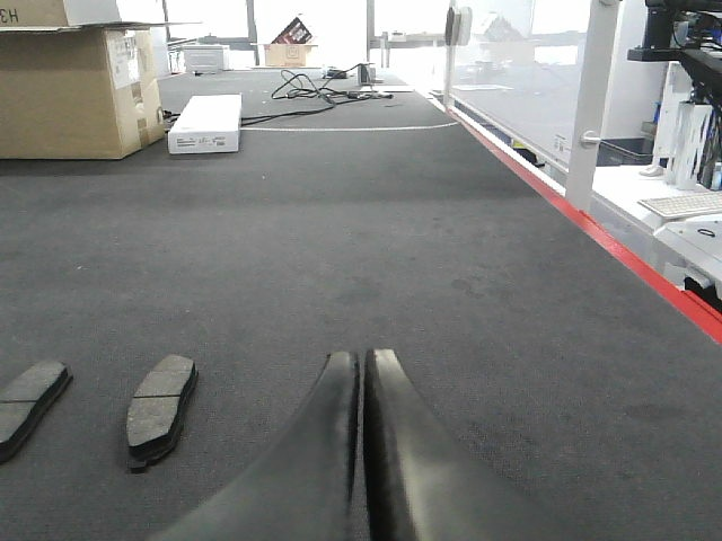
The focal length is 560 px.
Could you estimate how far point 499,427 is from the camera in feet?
1.285

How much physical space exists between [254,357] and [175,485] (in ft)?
0.453

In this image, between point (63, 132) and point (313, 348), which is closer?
point (313, 348)

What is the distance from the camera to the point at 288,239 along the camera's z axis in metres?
0.725

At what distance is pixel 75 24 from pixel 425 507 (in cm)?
116.7

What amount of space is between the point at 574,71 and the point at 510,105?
359mm

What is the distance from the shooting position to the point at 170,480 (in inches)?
13.78

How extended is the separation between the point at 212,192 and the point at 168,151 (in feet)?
1.223

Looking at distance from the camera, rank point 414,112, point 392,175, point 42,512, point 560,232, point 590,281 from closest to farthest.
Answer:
point 42,512 < point 590,281 < point 560,232 < point 392,175 < point 414,112

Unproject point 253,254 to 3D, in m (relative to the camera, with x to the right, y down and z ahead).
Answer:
(-0.130, 0.002, 0.678)

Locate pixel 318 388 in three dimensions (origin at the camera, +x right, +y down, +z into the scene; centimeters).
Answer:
(-0.8, 2.5, 10.5)

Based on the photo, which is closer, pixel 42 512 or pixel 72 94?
pixel 42 512

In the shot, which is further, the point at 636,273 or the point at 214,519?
the point at 636,273

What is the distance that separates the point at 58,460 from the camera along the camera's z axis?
1.203 ft

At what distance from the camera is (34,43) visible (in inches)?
41.59

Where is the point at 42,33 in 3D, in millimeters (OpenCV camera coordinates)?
(-574, -398, 1015)

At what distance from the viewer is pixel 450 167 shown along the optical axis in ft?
3.555

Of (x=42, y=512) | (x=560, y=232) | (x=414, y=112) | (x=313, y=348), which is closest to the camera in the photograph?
(x=42, y=512)

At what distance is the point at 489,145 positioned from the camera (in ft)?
4.101

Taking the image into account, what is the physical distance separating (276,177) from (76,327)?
55.4 centimetres

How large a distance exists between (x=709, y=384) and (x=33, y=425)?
49.9 centimetres

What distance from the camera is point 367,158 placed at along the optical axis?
1.165m

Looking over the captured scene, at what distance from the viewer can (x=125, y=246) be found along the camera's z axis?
70.7 cm
